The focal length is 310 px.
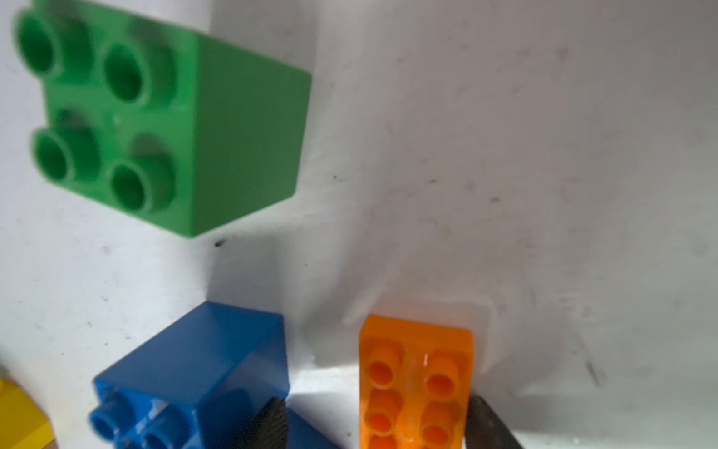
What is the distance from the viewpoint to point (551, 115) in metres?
0.068

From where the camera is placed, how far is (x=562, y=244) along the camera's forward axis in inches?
2.90

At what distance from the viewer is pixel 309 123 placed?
0.275ft

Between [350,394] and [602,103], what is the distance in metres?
0.105

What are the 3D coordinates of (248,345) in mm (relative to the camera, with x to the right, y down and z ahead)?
(-32, 33, 89)

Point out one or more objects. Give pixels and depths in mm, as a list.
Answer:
- long orange brick (414, 417): 82 mm
- green brick (162, 110): 50 mm
- counter (596, 157): 67 mm
- blue brick (200, 394): 73 mm

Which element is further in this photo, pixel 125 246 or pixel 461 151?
pixel 125 246

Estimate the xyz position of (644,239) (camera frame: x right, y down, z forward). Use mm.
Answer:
(67, 3, 68)

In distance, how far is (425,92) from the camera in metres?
0.074

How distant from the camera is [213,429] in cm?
7.4

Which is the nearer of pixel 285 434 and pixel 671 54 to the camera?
pixel 671 54

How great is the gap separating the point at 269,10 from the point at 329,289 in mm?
72

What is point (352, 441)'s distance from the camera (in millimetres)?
110

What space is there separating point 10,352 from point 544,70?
0.252m

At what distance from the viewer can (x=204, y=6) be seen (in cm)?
8.4

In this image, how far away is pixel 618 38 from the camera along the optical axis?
6.1 centimetres

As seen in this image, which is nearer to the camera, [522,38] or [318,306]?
[522,38]
